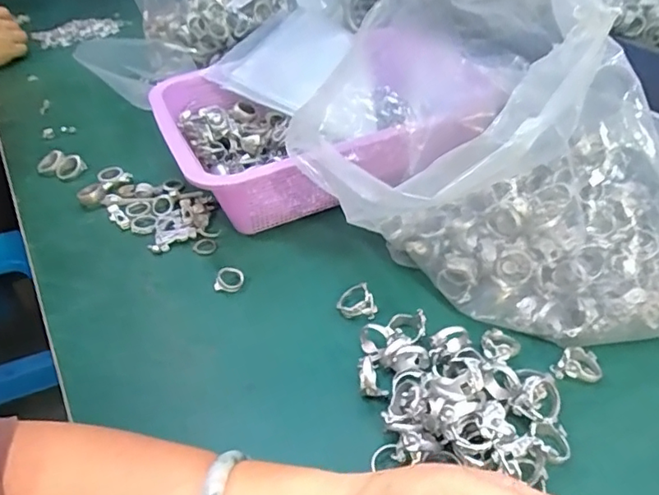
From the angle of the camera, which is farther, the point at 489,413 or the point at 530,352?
the point at 530,352

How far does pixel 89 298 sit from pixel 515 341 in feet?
1.06

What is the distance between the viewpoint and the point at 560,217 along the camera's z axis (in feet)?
1.21

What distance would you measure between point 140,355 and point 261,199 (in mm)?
151

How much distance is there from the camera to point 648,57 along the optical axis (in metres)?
0.56

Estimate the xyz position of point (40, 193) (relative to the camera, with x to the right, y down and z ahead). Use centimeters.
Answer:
(-29.0, -5.4, 54.7)

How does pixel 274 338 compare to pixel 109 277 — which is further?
pixel 109 277

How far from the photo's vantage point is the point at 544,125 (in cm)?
28.7

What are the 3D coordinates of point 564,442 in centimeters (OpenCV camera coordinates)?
(13.4, 11.1, 31.0)

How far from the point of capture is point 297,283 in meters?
0.43

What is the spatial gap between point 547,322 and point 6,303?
1497mm

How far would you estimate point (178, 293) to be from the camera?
429mm

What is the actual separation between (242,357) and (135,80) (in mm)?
427

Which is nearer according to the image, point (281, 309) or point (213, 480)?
point (213, 480)

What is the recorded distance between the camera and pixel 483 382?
1.071 ft

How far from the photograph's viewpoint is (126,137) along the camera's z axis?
0.67m

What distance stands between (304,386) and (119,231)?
0.803 feet

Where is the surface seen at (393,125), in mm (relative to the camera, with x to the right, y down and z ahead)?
(51, -97, 433)

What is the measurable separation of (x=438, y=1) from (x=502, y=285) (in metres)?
0.22

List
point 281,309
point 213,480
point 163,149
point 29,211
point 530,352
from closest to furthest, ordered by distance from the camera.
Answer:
1. point 213,480
2. point 530,352
3. point 281,309
4. point 29,211
5. point 163,149

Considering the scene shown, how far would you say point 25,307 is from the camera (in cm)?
148.7

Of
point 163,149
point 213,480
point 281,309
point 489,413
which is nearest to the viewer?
point 213,480

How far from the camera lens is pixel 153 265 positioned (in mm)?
456
